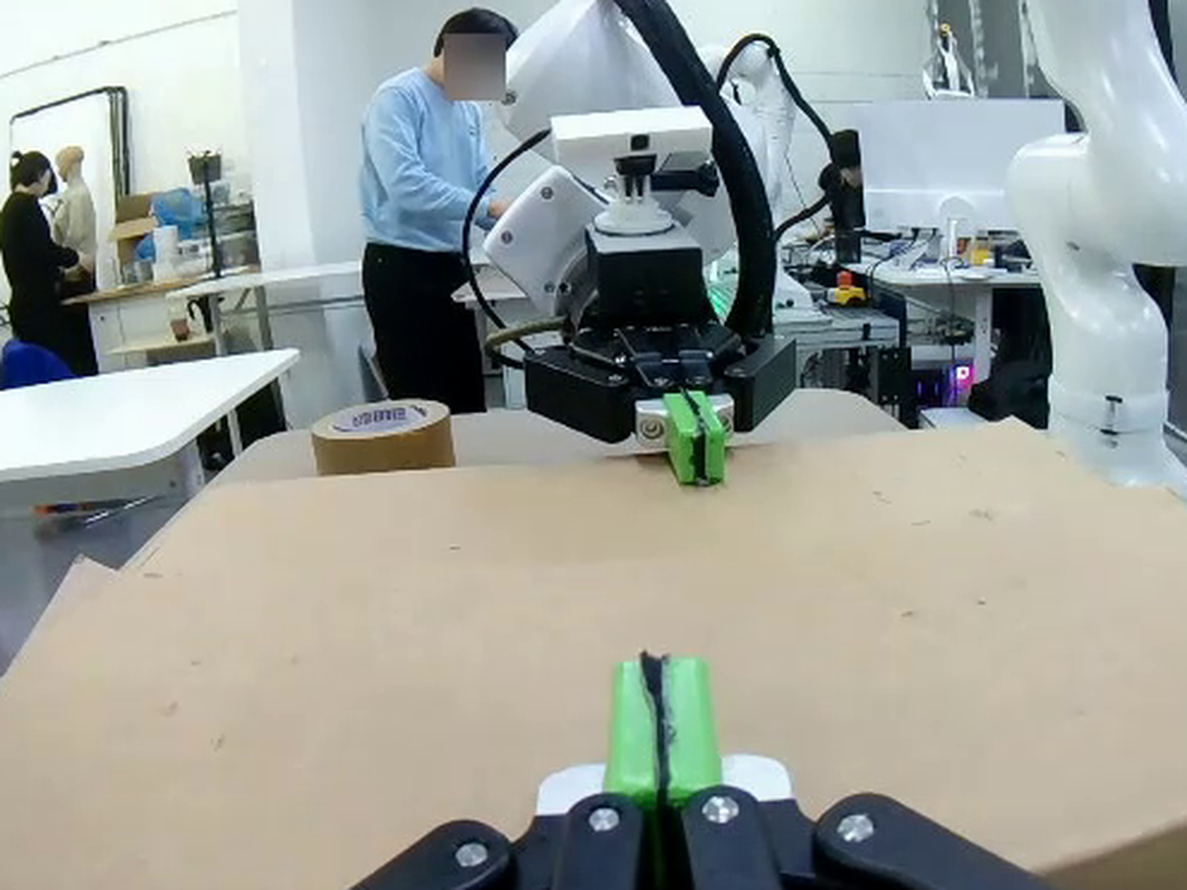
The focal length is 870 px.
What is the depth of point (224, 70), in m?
4.707
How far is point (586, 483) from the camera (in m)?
0.318
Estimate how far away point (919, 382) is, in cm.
249.8
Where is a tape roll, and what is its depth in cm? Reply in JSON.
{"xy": [382, 440], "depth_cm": 61.0}
